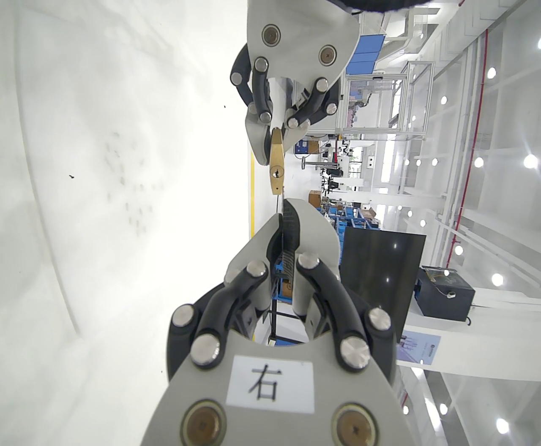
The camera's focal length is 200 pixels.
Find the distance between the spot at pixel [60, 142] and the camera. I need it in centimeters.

16.0

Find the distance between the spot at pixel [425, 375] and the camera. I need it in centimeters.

468.1

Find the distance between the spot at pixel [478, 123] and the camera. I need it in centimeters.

418.5

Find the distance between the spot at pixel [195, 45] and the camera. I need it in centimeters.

29.3

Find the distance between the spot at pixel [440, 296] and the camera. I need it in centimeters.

232.1

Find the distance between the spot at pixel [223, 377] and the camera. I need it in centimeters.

5.1

